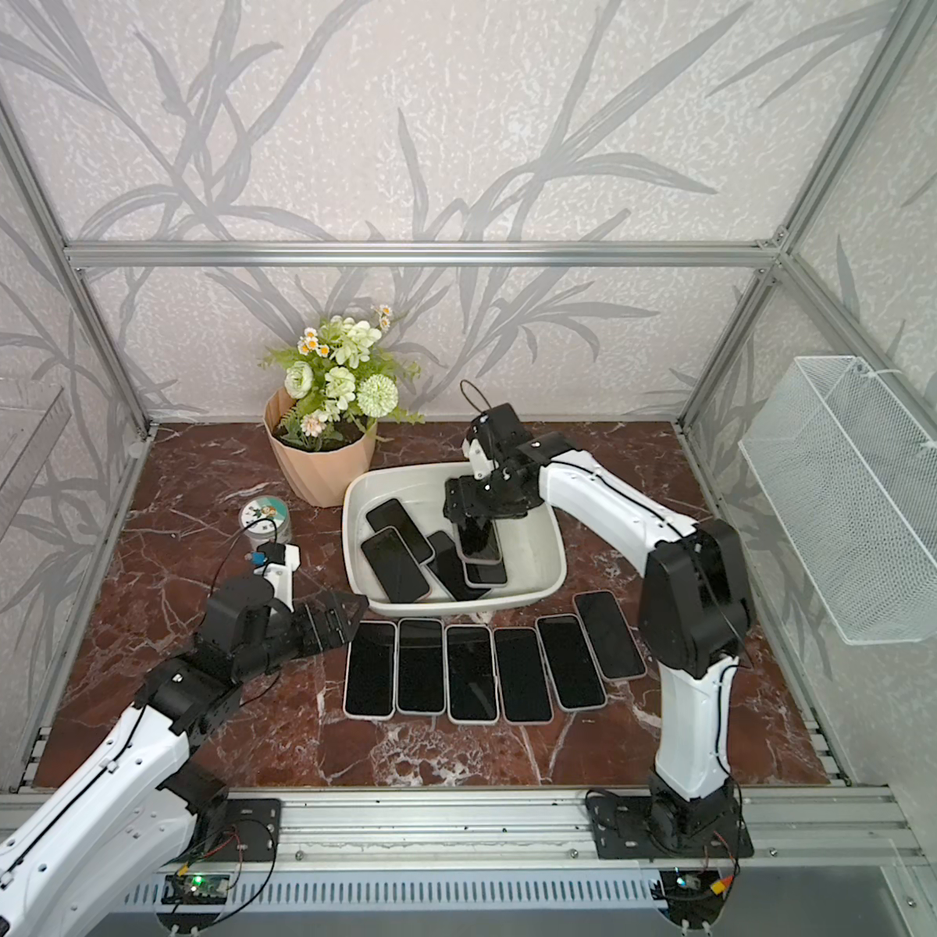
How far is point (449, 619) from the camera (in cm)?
94.1
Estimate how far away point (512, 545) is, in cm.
103.2
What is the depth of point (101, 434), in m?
1.125
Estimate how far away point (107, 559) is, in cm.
104.0
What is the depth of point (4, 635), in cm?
84.6
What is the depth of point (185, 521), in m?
1.070
